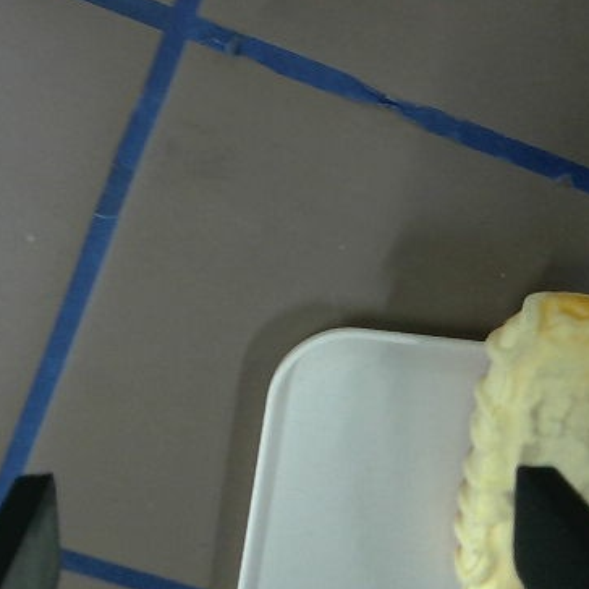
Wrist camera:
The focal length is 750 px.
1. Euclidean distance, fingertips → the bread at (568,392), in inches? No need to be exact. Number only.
7
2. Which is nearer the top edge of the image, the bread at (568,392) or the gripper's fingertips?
the bread at (568,392)
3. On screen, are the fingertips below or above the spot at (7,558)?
above
